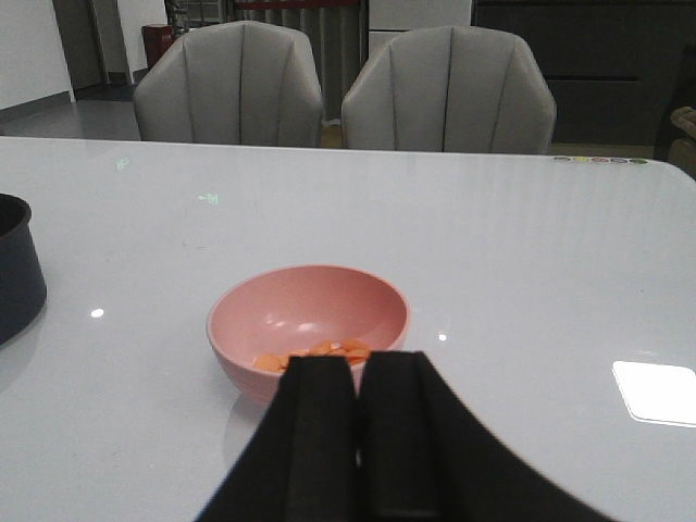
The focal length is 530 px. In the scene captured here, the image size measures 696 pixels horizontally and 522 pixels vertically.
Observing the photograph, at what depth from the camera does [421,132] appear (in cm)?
128.9

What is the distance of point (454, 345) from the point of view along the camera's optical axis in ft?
1.38

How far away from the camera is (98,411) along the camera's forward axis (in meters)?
0.36

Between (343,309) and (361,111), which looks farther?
(361,111)

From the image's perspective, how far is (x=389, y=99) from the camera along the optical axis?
1.26m

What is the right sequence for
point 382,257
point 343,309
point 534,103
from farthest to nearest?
1. point 534,103
2. point 382,257
3. point 343,309

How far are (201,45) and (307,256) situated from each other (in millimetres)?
984

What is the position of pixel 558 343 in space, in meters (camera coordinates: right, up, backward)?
(0.163, -0.074, -0.423)

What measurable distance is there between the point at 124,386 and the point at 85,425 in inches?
1.53

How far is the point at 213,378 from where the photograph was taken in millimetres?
389

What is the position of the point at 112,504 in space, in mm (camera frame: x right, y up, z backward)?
(-133, -141, -297)

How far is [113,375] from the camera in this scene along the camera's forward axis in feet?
1.29

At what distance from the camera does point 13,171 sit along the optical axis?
2.716 feet

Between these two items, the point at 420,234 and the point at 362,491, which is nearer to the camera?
the point at 362,491

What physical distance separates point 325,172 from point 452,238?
0.912 feet

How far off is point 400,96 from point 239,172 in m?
0.59

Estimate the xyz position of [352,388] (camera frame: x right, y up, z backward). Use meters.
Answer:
(0.000, -0.026, -0.100)

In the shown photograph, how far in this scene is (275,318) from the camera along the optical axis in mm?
422

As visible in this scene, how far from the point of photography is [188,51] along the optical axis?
132.9 centimetres

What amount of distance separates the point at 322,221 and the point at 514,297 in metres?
0.25

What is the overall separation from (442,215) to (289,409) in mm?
572

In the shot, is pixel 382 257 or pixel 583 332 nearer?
pixel 583 332

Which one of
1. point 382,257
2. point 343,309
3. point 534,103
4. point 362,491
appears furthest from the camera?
point 534,103
